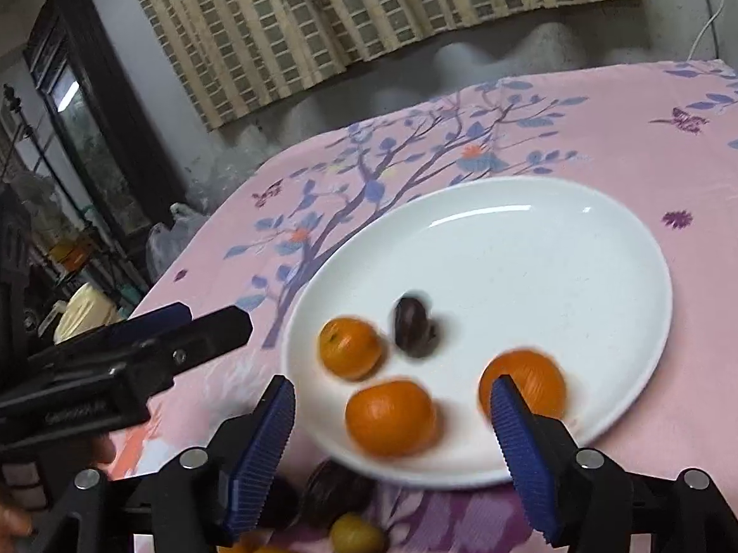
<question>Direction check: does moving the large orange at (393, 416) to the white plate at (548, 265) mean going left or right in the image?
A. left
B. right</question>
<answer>B. right</answer>
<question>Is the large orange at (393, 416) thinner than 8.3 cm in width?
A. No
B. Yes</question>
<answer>B. Yes</answer>
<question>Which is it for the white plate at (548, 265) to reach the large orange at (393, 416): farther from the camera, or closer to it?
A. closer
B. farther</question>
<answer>A. closer</answer>
